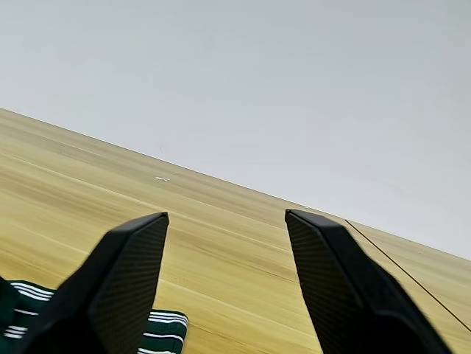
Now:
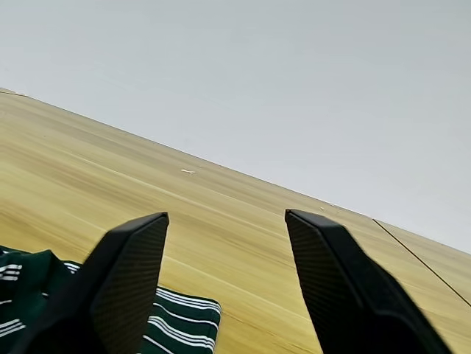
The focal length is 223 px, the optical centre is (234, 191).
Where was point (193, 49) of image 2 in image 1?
[164, 55]
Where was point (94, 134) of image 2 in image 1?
[60, 142]
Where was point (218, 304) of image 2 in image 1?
[185, 316]
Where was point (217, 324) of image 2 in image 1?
[183, 337]
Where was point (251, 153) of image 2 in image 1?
[226, 159]
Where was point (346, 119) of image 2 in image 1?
[315, 124]
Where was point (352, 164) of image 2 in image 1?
[323, 167]
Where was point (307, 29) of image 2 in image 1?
[274, 37]
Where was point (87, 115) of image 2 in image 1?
[52, 122]
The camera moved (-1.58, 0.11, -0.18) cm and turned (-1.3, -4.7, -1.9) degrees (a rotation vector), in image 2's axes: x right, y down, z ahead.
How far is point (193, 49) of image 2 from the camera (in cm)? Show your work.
Match in image 1: (164, 55)
Lens distortion: small
With the camera's turn undone = (164, 55) rotated by (1.3, 4.7, 1.9) degrees = (187, 49)
Parallax in x = 187 - 193 = -6 px, too small to triangulate
Depth by eye ≈ 53.9 cm
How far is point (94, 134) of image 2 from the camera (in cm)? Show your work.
Match in image 1: (60, 142)
Lens distortion: small
With the camera's turn undone = (60, 142) rotated by (1.3, 4.7, 1.9) degrees = (89, 134)
Parallax in x = 89 - 94 = -5 px, too small to triangulate
Depth by eye ≈ 58.7 cm
